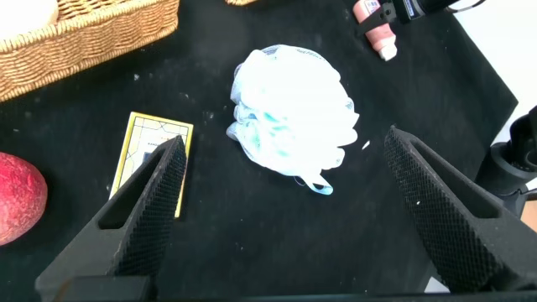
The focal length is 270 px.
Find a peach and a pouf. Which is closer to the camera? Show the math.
Peach: pixel (17, 197), depth: about 18.3 cm
Pouf: pixel (293, 100), depth: about 26.0 cm
Comparison: 18.3 < 26.0
Closer to the camera: peach
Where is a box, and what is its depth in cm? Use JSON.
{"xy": [154, 133], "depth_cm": 27.2}
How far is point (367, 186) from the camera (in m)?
0.381
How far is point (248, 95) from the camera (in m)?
0.262
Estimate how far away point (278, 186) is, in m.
0.328
